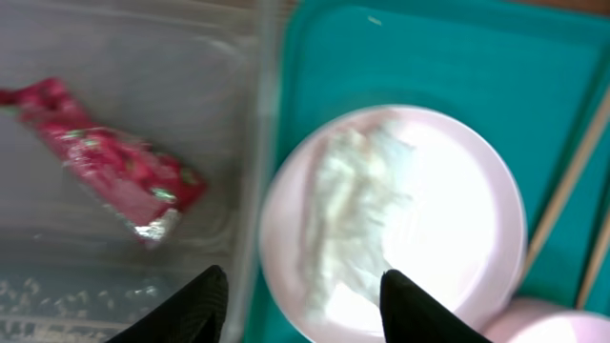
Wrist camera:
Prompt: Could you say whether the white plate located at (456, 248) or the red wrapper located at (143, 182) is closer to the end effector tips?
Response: Of the red wrapper located at (143, 182) and the white plate located at (456, 248), the fingertips are closer to the red wrapper.

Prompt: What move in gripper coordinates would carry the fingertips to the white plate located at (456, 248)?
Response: In the tool frame, the offset from the fingertips to the white plate located at (456, 248) is 11.7 cm right, 8.5 cm down and 11.8 cm forward.

